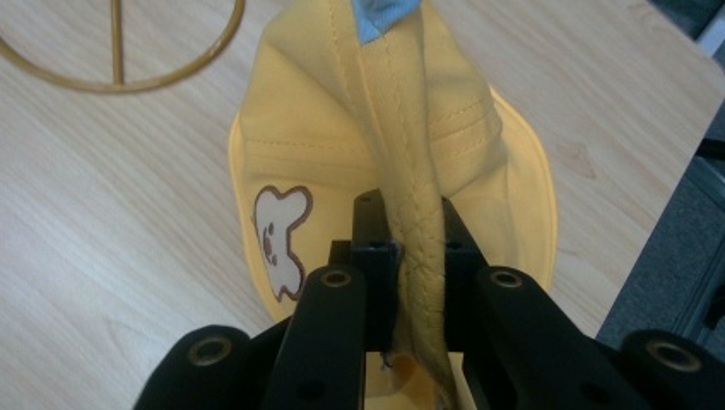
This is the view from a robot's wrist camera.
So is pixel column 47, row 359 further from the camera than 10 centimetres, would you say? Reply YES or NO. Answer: YES
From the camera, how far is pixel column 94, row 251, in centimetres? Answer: 20.8 centimetres
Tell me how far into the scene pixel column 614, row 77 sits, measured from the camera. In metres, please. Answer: 0.308 metres
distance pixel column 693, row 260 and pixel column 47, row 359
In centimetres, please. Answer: 140.4 centimetres
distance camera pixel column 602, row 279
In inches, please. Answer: 10.6 inches
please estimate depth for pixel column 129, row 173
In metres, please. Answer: 0.221 metres
